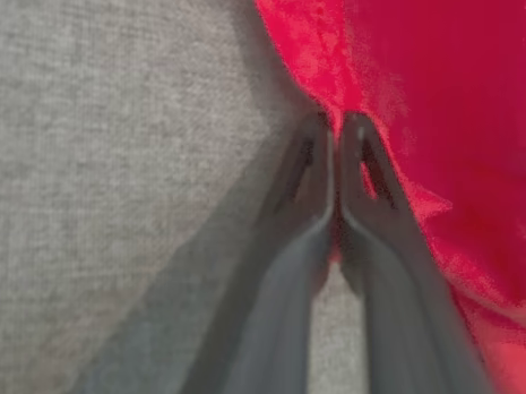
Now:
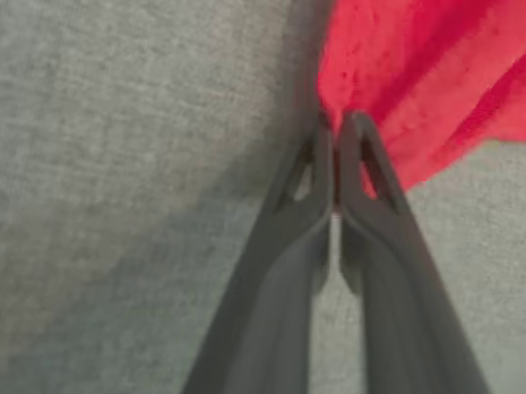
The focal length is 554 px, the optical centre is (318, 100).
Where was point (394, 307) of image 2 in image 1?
on the gripper
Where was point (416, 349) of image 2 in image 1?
on the gripper
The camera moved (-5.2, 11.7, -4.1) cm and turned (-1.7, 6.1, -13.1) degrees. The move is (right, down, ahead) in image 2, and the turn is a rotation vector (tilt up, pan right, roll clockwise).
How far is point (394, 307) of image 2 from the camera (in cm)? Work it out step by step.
In image 1: it moves with the camera, so can't triangulate
Estimated depth: about 6.8 cm
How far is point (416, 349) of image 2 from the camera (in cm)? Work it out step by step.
In image 1: it moves with the camera, so can't triangulate
Estimated depth: about 6.2 cm
